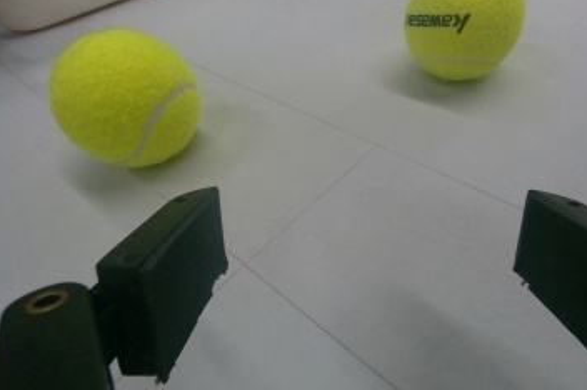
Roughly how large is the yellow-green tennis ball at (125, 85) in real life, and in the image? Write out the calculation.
Real size ≈ 6.2 cm
Edge pixels: (125, 30), (125, 165)
Apparent size = 165 - 30 = 135 px
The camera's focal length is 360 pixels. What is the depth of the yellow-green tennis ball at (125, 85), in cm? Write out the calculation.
Distance = focal length × real size / apparent size = 360 × 6.2 / 135 = 16.5 cm
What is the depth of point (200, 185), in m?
0.182
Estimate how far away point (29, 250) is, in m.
0.161
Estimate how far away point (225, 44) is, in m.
0.295
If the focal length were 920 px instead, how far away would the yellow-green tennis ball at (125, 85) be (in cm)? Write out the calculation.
Distance = focal length × real size / apparent size = 920 × 6.2 / 135 = 42.3 cm
